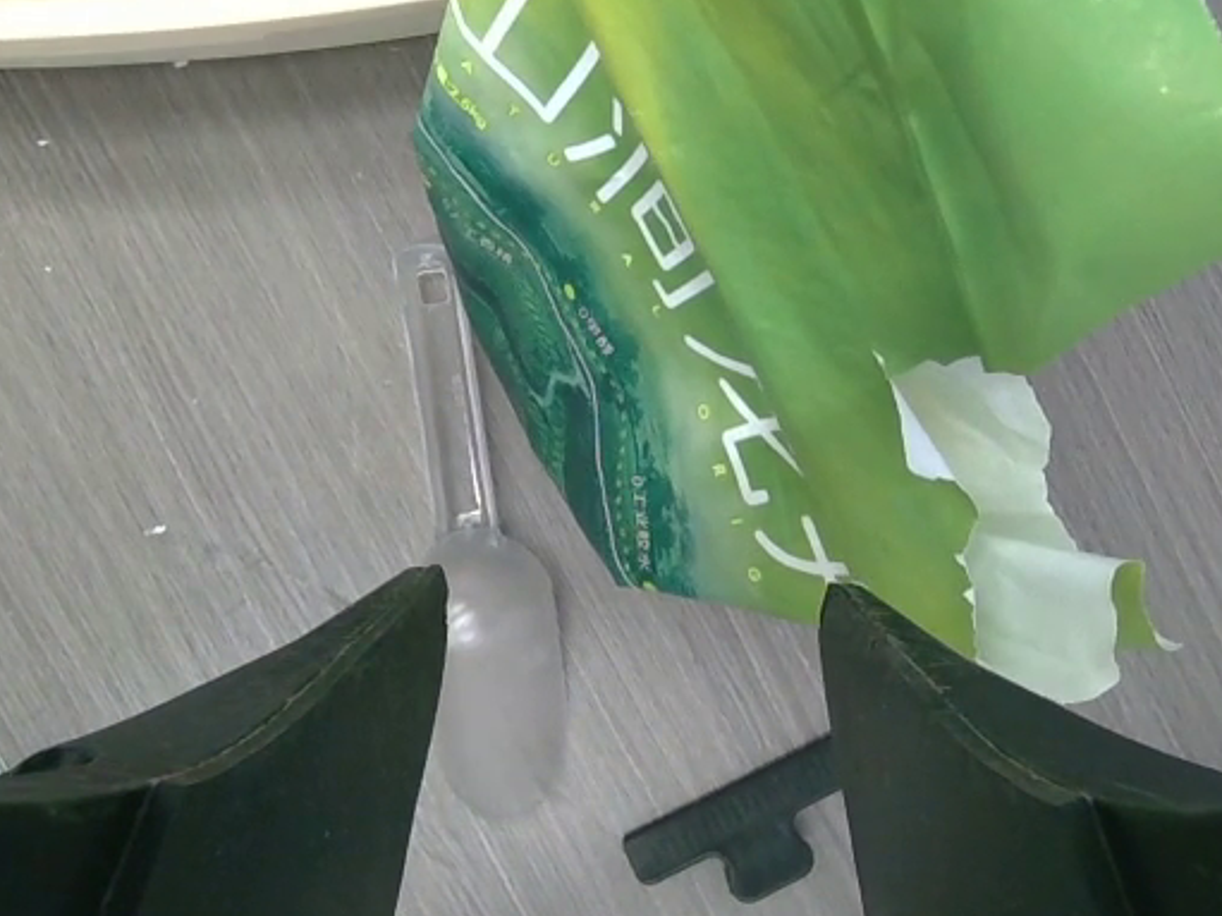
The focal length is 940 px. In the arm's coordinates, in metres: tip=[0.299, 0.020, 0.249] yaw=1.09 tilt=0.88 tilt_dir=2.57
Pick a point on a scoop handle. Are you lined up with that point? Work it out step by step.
Scoop handle: at (443, 359)
Where the gripper would land, going straight down: (575, 535)
Offset right in the picture ≈ -0.055 m
Offset up in the picture ≈ 0.071 m
Picture right, in the arm's axes = (cos(yaw), sin(yaw)) = (cos(1.09), sin(1.09)) = (0.462, 0.887)
Picture up, in the arm's axes = (-sin(yaw), cos(yaw)) = (-0.887, 0.462)
Move = offset right × picture right + offset up × picture up = -0.055 × (0.462, 0.887) + 0.071 × (-0.887, 0.462) = (-0.088, -0.016) m
New position = tip + move = (0.299, 0.020) + (-0.088, -0.016) = (0.211, 0.004) m
Distance to move = √((-0.088)² + (-0.016)²) = 0.089 m
Lined up (within 0.02 m)? 0.089 ≥ 0.02, so no
